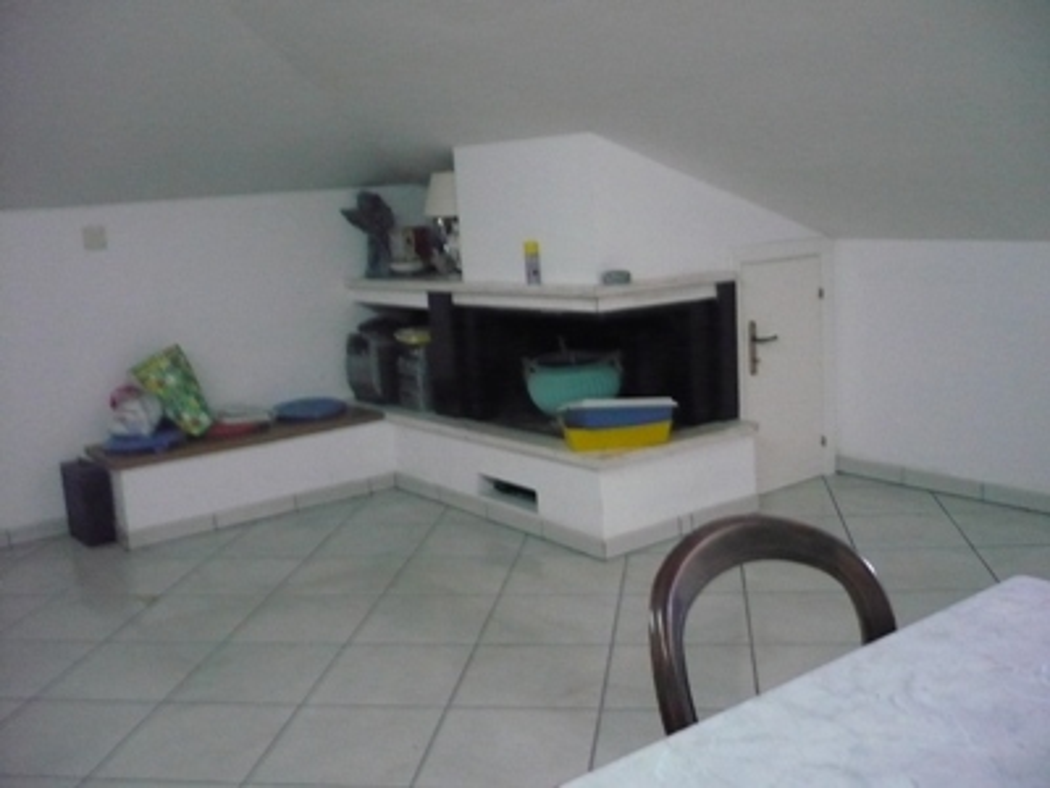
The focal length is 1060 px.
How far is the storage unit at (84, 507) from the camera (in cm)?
478.3
